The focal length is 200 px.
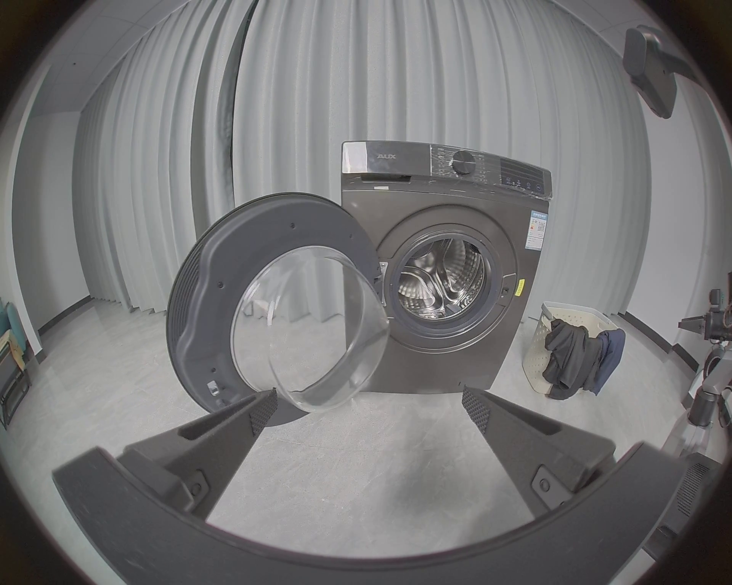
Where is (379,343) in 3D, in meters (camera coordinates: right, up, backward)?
(0.028, -0.107, -0.402)

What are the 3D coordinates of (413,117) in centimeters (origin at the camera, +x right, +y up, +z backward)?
(23.9, 88.4, -78.5)

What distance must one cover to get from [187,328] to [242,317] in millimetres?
73

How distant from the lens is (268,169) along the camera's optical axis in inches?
33.72

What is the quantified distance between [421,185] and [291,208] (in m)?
0.326

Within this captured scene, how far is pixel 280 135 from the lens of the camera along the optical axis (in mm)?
793

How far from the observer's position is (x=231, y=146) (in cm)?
79.7

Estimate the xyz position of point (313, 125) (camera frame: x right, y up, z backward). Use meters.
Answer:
(-0.259, 0.816, -0.774)

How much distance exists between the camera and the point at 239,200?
904 mm

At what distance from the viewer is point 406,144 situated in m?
0.400

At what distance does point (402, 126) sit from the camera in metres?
0.797

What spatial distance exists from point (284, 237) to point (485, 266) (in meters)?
0.538

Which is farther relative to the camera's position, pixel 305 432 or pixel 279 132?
pixel 279 132

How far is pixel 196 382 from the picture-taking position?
0.661ft

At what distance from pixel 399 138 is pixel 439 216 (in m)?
0.653

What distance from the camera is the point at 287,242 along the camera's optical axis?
27.1cm

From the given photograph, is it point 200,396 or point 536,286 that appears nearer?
point 200,396

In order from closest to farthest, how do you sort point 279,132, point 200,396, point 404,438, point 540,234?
point 200,396 → point 540,234 → point 404,438 → point 279,132

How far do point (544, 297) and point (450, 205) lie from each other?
4.163 feet

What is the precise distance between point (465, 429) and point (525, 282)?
539 millimetres

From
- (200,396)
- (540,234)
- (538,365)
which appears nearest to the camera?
(200,396)

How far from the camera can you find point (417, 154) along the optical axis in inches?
15.88

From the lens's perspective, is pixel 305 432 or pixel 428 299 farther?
pixel 428 299
